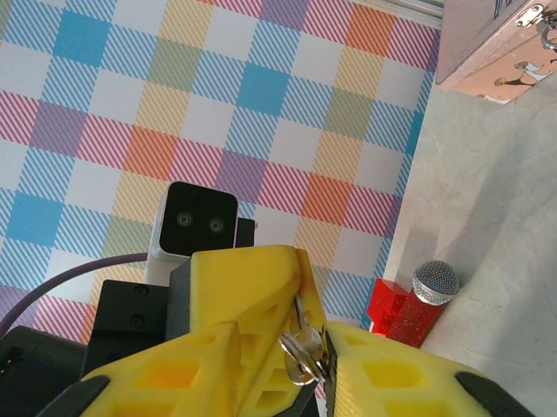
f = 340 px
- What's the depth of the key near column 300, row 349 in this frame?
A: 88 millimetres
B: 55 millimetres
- A
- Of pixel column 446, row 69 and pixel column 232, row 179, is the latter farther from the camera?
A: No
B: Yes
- B
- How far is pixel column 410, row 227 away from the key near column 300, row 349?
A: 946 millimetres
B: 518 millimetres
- B
